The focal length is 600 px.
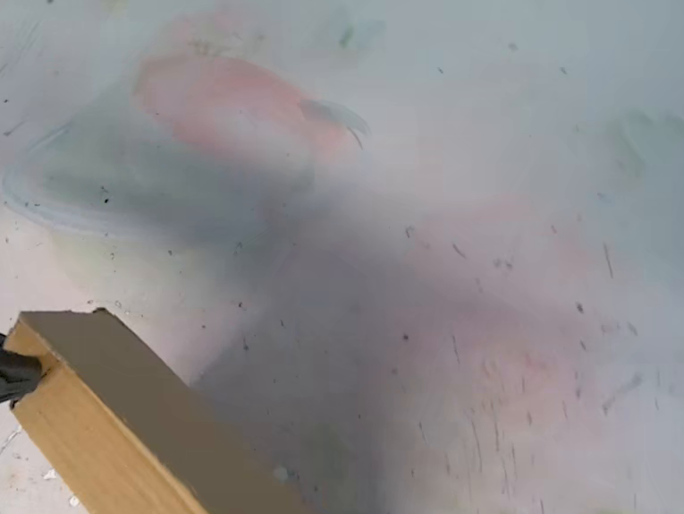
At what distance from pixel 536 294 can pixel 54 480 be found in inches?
12.25

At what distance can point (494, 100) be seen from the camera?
431 mm

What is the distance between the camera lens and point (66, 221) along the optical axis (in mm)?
411

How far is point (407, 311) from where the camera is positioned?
385 mm

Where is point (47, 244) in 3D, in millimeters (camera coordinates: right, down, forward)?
(-213, -8, 405)

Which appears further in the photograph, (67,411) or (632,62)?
(632,62)

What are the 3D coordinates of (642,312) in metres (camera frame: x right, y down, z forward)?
(0.159, 0.029, 0.383)

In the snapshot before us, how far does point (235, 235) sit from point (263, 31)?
0.155 m

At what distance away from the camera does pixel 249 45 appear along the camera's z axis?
1.488 ft

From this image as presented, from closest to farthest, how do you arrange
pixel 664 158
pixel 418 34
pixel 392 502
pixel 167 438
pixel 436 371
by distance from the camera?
pixel 167 438 < pixel 392 502 < pixel 436 371 < pixel 664 158 < pixel 418 34

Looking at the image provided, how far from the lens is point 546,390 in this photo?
36.9cm

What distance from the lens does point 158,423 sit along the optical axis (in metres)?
0.200

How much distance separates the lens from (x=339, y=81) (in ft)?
1.443

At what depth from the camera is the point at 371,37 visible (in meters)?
0.451

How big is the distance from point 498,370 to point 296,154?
17.9 cm

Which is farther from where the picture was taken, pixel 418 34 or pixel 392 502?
pixel 418 34

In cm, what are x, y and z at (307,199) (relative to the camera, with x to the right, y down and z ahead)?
(-2.6, -3.5, 41.1)

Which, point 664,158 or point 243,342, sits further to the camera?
point 664,158

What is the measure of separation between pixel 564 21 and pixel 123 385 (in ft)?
1.235

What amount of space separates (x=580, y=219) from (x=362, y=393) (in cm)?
16.1

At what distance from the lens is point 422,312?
385mm

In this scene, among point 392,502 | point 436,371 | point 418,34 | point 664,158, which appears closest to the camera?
point 392,502

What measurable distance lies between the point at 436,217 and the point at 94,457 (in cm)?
26.7
